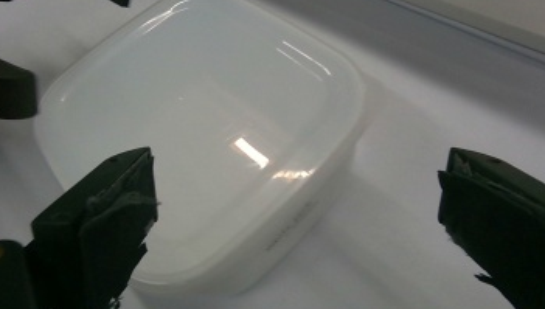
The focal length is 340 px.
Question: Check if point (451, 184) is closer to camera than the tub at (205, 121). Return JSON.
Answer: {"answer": true}

